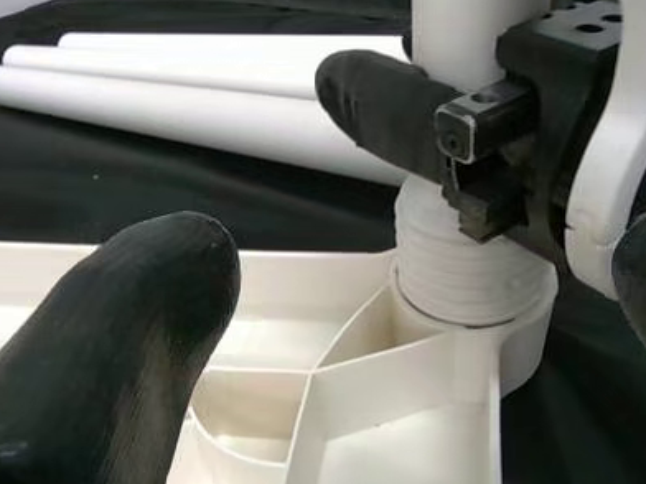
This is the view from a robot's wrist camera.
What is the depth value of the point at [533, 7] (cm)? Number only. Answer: 13.9
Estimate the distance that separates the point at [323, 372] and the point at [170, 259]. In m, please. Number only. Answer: 0.126
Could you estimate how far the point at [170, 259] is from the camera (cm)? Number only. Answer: 8.4
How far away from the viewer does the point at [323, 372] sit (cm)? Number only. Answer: 20.3
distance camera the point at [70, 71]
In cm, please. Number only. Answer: 38.4
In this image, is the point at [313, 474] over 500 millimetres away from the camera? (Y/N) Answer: N.
